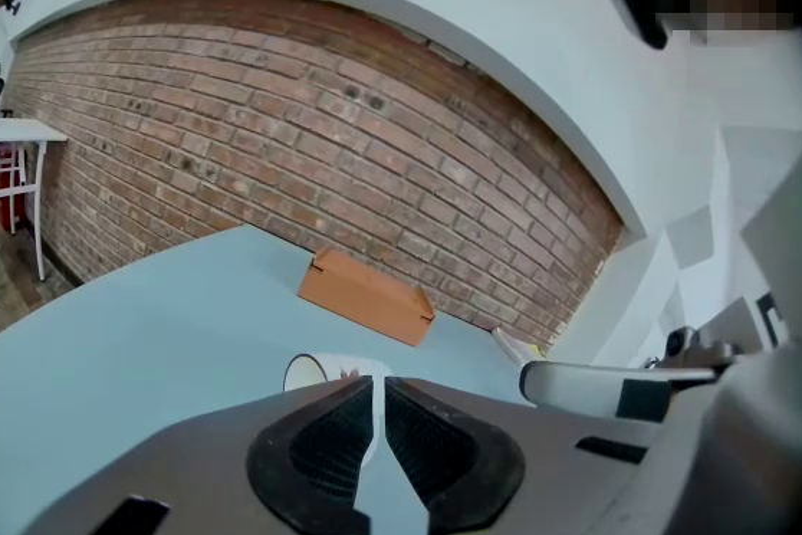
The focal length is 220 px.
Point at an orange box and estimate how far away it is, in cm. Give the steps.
Position in the image: (367, 298)
Edge pixels: (309, 269), (430, 324)
Span in the image = √((430 − 309)² + (324 − 269)²) = 133 px
Actual span ≈ 23.3 cm
Distance from the camera = focal length × actual span ÷ span in the image = 220 × 23.3 ÷ 133 = 38.5 cm
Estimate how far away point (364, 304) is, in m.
0.370
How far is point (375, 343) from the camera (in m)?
0.356
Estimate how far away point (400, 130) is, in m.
0.497
